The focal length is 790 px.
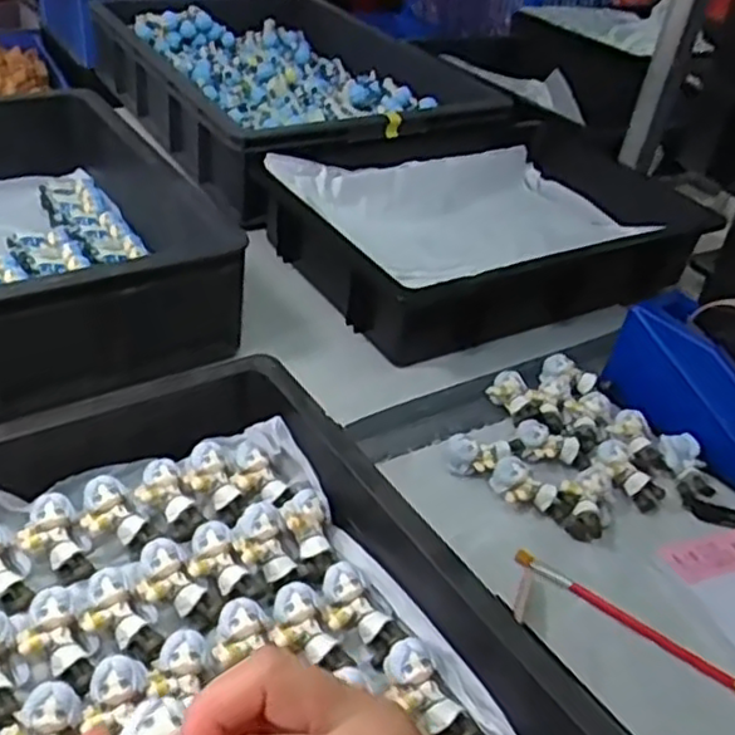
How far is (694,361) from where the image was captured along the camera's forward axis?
63.4 centimetres

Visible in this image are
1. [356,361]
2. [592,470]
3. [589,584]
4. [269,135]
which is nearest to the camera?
[589,584]

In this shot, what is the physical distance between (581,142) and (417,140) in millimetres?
180

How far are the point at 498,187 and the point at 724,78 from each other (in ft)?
1.101

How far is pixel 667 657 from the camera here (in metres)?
0.521

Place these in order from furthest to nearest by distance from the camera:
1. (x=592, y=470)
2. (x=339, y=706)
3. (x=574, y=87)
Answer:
(x=574, y=87), (x=592, y=470), (x=339, y=706)

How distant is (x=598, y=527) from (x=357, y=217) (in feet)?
1.538

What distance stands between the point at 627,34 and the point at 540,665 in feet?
3.852

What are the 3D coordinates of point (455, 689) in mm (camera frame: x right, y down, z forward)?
(49, 179, 439)

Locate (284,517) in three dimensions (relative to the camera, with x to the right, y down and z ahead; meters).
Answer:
(-0.055, 0.098, 0.515)

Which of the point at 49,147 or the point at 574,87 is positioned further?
the point at 574,87

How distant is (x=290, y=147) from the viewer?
86.3cm

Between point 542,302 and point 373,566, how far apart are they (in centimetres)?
38.3

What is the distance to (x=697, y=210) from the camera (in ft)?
2.622

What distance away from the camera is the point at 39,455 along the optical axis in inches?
20.80

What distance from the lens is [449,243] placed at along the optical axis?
2.857ft

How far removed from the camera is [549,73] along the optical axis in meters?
1.210

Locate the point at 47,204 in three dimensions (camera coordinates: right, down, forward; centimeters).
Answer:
(-35.9, -18.3, 86.8)

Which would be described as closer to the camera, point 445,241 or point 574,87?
point 445,241

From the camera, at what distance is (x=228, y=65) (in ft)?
3.619

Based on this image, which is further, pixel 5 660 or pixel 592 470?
pixel 592 470

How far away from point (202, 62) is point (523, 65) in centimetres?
50.3

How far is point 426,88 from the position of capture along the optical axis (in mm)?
1064
